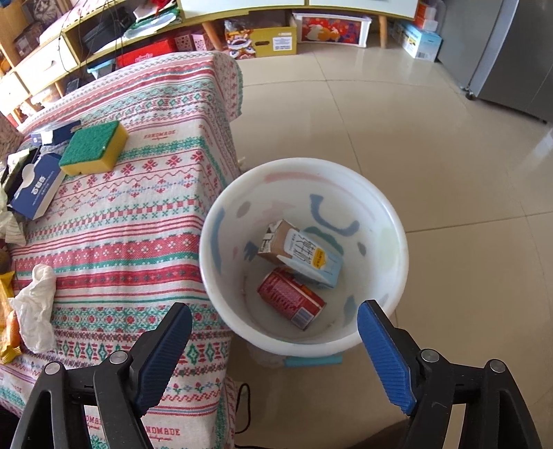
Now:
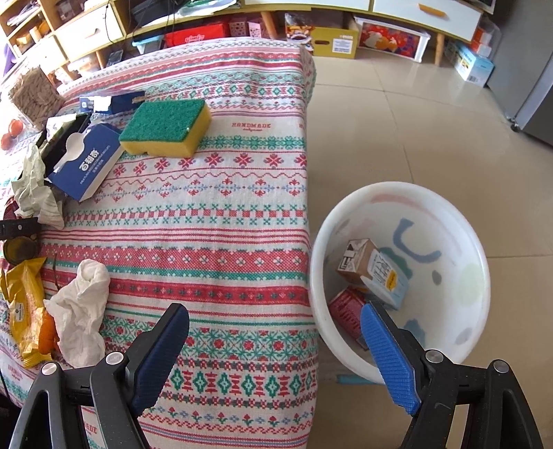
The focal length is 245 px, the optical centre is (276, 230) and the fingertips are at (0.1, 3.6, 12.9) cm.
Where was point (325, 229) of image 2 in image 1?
[214, 212]
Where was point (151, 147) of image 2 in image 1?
[82, 168]
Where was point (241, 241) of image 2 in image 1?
[145, 232]
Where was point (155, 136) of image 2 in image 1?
[82, 158]
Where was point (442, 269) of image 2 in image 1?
[364, 238]
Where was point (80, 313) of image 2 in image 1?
[36, 308]
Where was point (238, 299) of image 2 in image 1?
[143, 281]
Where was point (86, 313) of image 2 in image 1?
[41, 307]
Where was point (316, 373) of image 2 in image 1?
[221, 346]
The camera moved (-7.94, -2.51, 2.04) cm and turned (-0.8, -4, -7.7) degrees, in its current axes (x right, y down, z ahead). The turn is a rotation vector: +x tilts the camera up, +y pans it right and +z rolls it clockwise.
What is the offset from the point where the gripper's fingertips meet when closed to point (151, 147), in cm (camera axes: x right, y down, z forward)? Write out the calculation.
Match in image 1: (82, 168)
Lens distortion: too large to triangulate
Depth by eye ≈ 21.3 cm
Right of the camera ≈ -12.6 cm
Down from the camera ≈ -8.2 cm
Offset = (right, down, depth) − fingertips = (-12.6, -8.2, 21.3) − (0.1, 3.6, 12.9) = (-12.7, -11.8, 8.4) cm
Would the fingertips close on that exact spot? no
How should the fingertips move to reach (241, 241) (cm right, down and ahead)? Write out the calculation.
Match in image 1: (145, 232)
Lens distortion: too large to triangulate
Depth by eye ≈ 19.3 cm
Right of the camera = (x − centre x) × depth ÷ focal length = (241 − 276) × 19.3 ÷ 245 = -2.8 cm
Down from the camera = (y − centre y) × depth ÷ focal length = (241 − 230) × 19.3 ÷ 245 = 0.9 cm
Offset = (right, down, depth) − fingertips = (-2.8, 0.9, 19.3) − (0.1, 3.6, 12.9) = (-2.9, -2.7, 6.4) cm
Would the fingertips close on that exact spot? no
